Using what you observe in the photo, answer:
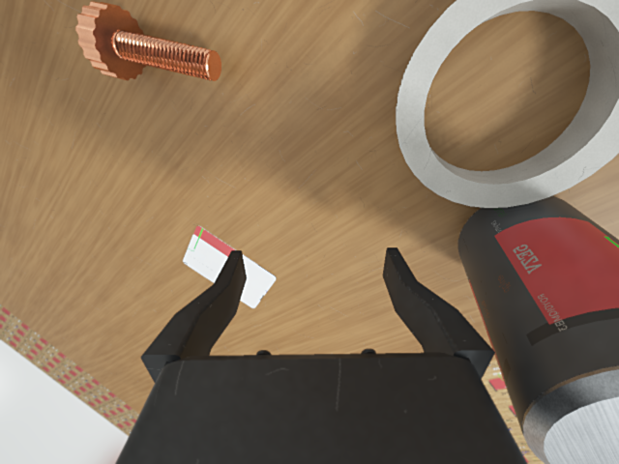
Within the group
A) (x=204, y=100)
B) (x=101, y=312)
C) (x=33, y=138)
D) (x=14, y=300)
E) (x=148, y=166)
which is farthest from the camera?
(x=14, y=300)

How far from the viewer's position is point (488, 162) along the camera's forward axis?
0.524ft

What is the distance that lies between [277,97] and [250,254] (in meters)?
0.13

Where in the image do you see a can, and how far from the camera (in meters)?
(551, 323), 0.090 meters

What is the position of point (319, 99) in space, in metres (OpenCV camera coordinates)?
(0.006, -0.082, 0.168)

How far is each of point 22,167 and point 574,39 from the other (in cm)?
43.6

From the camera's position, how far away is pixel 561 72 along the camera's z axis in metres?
0.13

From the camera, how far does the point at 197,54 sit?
0.500 ft

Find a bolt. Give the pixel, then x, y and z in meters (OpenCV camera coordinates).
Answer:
(126, 46), at (-0.107, -0.108, 0.159)

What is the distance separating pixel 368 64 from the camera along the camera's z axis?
153 millimetres

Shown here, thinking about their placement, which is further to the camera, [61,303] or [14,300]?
[14,300]

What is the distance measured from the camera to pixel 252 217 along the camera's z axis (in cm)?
22.4

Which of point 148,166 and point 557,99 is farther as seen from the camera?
point 148,166

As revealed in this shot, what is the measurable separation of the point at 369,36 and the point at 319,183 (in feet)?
0.29

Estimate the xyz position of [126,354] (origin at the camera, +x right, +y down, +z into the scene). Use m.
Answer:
(-0.274, 0.183, 0.407)

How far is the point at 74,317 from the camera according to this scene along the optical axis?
39.6 centimetres

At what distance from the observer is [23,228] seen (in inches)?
12.73

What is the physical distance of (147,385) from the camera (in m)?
0.44

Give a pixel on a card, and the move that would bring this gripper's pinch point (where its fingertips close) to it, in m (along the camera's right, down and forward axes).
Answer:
[212, 258], offset (-0.095, 0.006, 0.098)

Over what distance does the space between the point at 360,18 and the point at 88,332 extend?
51.5cm
